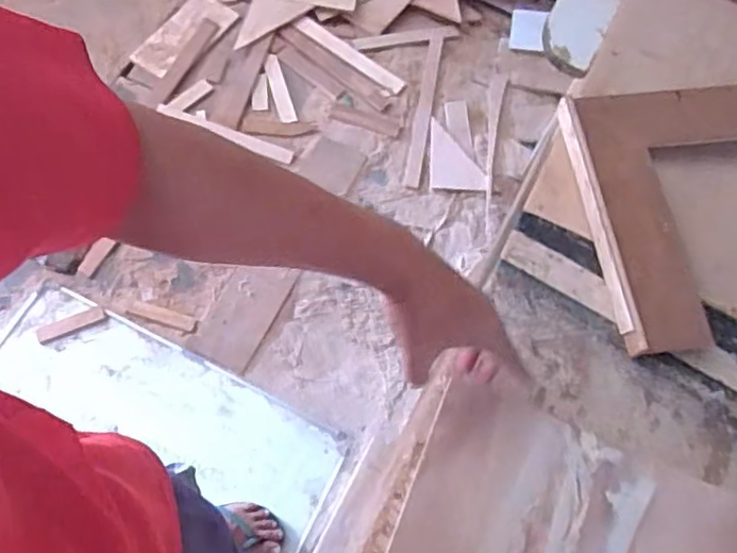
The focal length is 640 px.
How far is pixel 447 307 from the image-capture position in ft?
1.65

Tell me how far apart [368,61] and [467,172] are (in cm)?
41.1

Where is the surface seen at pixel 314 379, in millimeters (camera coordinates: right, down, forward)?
(-120, 225, 1409)

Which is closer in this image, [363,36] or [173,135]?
[173,135]

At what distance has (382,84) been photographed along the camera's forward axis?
1.69 m

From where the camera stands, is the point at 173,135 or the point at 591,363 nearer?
the point at 173,135

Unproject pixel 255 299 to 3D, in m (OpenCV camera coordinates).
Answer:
(-0.254, 0.051, 1.433)

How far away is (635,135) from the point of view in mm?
709

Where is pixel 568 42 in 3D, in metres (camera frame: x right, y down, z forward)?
(0.242, -0.285, 0.800)

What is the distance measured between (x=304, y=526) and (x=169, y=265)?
644mm

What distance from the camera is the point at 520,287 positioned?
0.67m

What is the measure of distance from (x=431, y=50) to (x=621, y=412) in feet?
4.43

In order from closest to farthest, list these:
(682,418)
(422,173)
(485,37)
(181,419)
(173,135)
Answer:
(173,135), (682,418), (181,419), (422,173), (485,37)

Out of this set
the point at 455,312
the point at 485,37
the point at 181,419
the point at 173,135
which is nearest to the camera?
the point at 173,135

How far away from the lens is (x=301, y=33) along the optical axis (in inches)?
68.31

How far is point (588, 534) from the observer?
52.9 cm

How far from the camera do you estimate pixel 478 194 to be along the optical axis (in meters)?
1.59

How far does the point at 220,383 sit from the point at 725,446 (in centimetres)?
101.2

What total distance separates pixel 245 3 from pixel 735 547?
5.532 ft

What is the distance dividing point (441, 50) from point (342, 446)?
3.503ft

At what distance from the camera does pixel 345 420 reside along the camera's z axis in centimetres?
137.5

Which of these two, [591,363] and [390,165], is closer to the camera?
[591,363]

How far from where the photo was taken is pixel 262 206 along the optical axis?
16.63 inches
